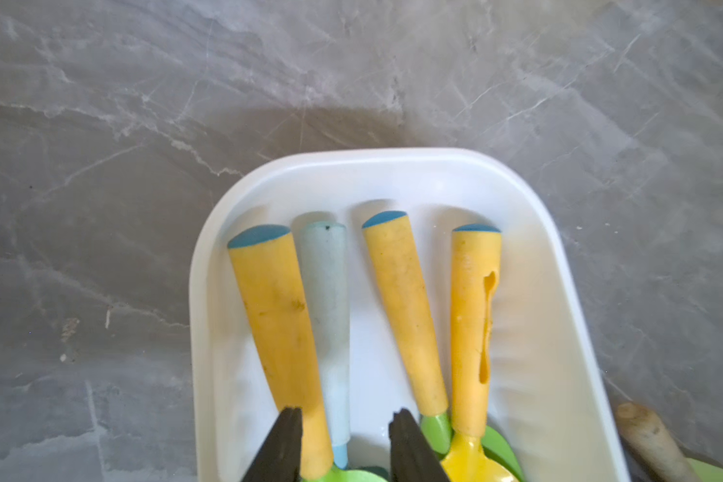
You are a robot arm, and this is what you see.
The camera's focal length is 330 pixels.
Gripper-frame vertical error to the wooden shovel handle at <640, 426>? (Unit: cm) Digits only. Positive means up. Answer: -9.0
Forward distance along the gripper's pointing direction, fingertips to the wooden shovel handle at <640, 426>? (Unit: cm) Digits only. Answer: 6.3
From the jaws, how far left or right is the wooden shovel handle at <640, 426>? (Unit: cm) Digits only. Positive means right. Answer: 17.9
